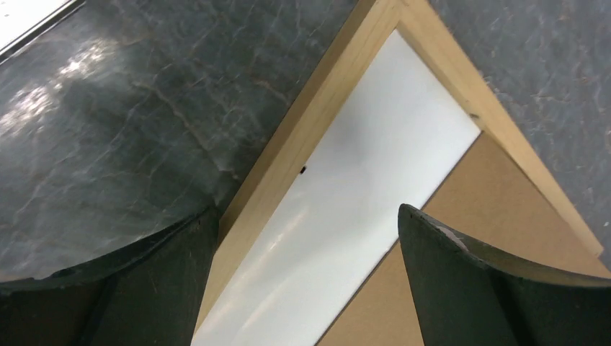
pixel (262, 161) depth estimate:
15 cm.
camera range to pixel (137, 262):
8 cm.
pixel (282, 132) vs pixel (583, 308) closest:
Pixel (583, 308).
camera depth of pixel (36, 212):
12 cm.
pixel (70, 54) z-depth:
11 cm.
